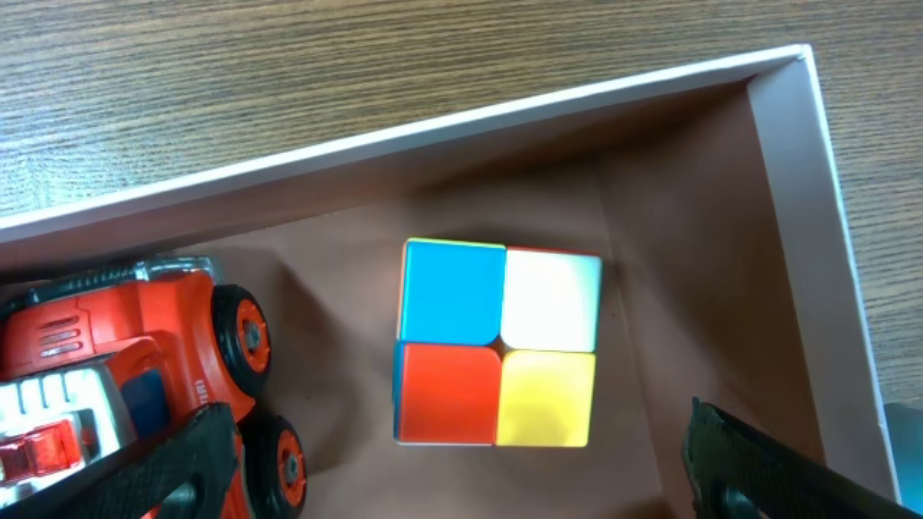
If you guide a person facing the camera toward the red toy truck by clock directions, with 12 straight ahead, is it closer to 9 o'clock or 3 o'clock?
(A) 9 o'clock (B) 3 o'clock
(B)
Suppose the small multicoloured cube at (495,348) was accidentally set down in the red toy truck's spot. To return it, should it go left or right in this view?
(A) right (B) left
(A)
